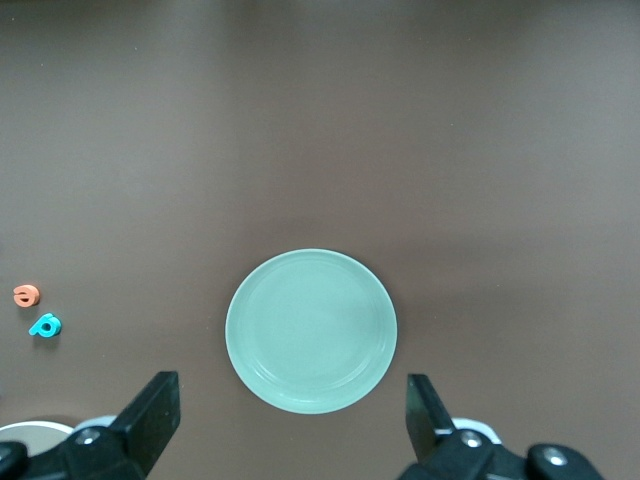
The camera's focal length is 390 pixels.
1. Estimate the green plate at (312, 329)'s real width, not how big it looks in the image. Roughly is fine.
It measures about 20 centimetres.
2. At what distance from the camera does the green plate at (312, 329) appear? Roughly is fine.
Its depth is about 47 centimetres.
